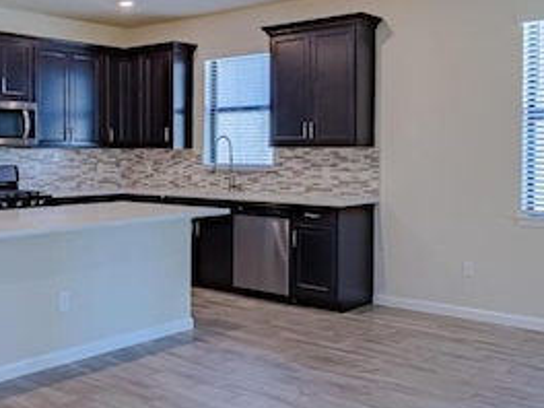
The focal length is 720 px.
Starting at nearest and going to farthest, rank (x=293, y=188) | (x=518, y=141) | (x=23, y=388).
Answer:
(x=23, y=388) → (x=518, y=141) → (x=293, y=188)

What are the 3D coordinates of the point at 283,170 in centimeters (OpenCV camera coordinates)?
(9, -33, 705)

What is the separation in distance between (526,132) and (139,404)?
3.61 metres

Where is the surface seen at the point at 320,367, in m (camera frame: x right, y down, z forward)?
(0.28, 1.02, 4.58)

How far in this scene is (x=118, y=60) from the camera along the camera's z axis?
7749mm

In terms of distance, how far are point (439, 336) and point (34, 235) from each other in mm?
3012

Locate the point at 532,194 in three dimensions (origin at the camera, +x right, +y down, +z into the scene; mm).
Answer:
(1932, -69, 5751)

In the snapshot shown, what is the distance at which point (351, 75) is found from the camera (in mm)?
6224

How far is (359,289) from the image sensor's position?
6328 millimetres

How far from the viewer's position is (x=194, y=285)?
7.10 metres

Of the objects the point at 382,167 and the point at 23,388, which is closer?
the point at 23,388

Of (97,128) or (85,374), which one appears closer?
(85,374)

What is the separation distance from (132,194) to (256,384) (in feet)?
12.9

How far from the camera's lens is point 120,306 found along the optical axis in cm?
488

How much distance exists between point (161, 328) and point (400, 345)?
168cm

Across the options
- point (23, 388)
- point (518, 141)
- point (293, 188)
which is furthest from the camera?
point (293, 188)

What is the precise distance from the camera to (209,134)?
7.58 m

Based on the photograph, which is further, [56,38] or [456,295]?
[56,38]

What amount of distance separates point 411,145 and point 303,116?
0.95 metres

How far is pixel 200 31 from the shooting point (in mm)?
7585

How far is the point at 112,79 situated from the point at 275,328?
11.9 feet

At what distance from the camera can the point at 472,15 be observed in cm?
589

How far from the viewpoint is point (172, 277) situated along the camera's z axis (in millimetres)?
5289
